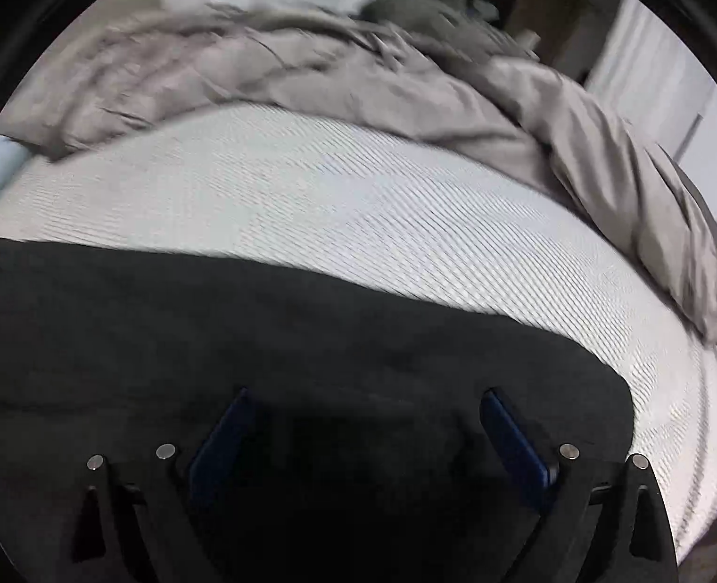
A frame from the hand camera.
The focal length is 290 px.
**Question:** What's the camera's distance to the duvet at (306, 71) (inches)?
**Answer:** Close to 16.7 inches.

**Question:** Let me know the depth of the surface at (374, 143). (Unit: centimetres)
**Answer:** Close to 38.9 centimetres.

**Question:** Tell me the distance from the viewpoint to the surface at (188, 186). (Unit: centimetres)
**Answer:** It's 26.3 centimetres away.

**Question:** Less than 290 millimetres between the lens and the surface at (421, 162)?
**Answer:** No

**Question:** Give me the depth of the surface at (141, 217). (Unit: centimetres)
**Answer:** About 21.8 centimetres from the camera.

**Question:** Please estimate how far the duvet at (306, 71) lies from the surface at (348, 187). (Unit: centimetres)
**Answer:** 34.0 centimetres

